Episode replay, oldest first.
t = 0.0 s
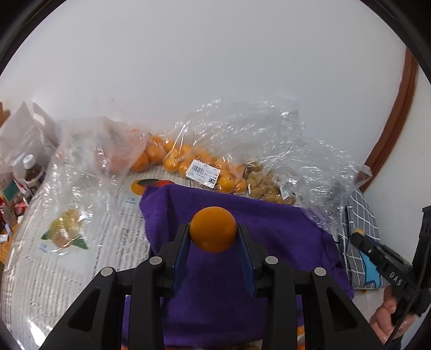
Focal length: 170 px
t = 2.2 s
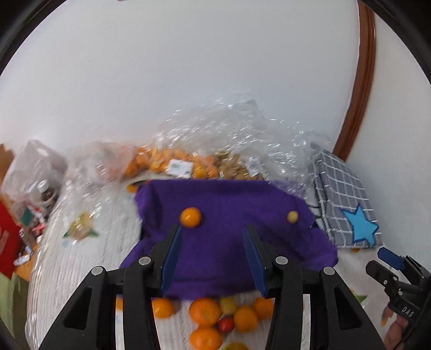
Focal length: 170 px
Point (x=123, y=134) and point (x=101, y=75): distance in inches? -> 7.5 inches.
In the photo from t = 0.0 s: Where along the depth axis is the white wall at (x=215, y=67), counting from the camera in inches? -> 10.8 inches.
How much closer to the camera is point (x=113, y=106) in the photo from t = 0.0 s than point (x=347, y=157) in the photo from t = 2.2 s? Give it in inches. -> 9.2 inches.
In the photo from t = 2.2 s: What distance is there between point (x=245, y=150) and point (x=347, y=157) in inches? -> 20.8 inches.
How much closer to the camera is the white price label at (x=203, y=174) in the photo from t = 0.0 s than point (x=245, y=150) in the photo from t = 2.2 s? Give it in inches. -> 3.4 inches.
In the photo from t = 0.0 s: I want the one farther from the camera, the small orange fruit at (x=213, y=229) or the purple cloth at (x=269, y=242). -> The purple cloth.
